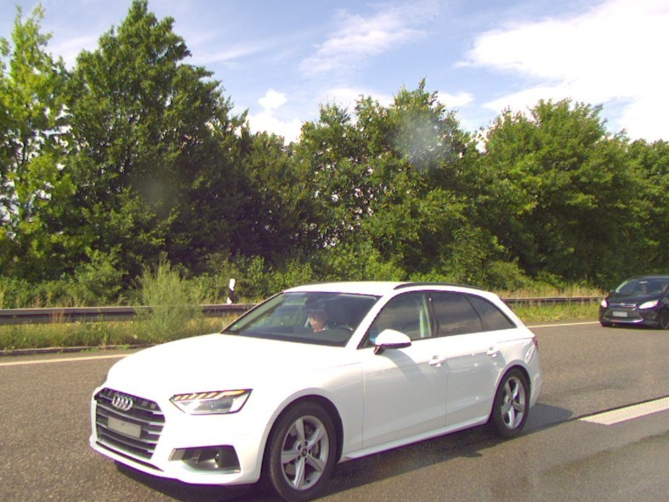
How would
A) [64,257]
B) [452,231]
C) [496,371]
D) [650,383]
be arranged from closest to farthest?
[496,371] → [650,383] → [64,257] → [452,231]

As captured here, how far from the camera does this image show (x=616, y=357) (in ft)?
42.3

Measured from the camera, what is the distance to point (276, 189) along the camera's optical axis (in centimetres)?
2391

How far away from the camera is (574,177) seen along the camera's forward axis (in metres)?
31.5

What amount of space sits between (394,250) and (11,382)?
2013cm

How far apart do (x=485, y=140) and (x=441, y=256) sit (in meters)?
6.10

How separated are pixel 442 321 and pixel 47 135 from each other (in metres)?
16.3

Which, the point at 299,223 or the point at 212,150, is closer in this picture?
the point at 212,150

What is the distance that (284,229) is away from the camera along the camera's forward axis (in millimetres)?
23405

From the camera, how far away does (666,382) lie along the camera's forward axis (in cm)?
1009

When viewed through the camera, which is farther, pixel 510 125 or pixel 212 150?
pixel 510 125

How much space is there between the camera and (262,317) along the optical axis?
19.9ft

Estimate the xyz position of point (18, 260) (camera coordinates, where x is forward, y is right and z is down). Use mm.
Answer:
(16920, -8682, 228)

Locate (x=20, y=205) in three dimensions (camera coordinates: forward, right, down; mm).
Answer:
(16024, -8134, -1157)

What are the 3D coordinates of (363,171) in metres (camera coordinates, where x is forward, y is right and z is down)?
(32.90, 1.32, -3.73)

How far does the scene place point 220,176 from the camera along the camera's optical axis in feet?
66.0

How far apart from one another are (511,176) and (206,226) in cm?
1498

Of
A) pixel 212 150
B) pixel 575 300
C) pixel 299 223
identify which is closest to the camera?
pixel 212 150

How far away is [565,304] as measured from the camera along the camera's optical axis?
26.6 m

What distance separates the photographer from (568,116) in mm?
34126

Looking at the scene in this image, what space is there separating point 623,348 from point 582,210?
25130 mm

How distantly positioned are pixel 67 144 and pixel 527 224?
22.7 metres

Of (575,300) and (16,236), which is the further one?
(575,300)
